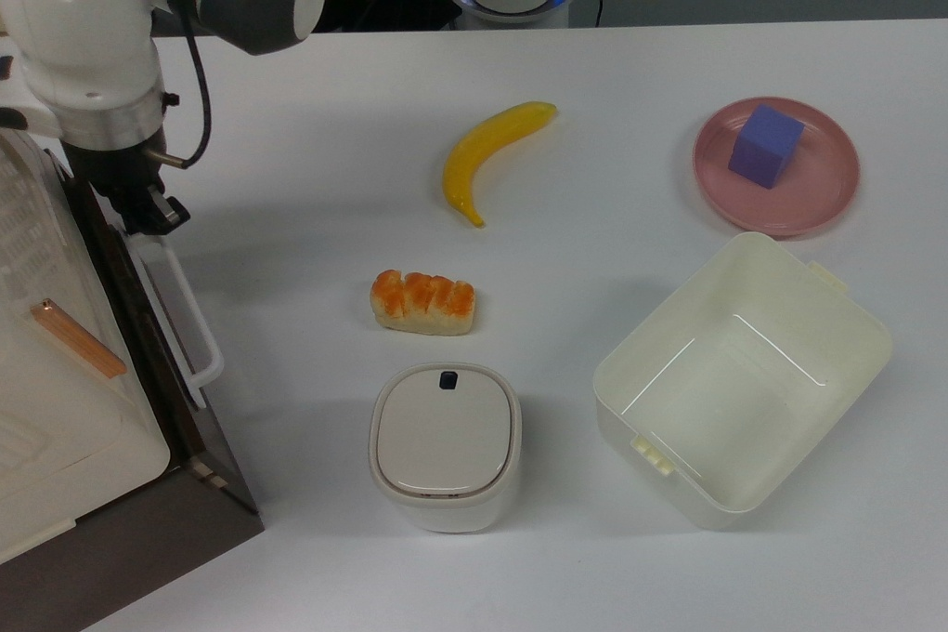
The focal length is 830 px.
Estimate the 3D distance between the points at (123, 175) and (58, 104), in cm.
9.0
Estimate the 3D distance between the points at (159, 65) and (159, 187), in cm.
12.4
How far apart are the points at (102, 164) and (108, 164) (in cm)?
0.4
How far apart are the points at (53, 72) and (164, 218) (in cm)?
17.7
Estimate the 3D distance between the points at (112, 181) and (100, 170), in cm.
1.5
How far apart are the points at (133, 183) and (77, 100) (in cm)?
11.1
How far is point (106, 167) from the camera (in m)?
0.639
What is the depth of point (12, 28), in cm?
51.3
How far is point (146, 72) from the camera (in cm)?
58.1
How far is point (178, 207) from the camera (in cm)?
71.0
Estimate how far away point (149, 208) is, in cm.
74.3
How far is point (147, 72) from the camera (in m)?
0.582
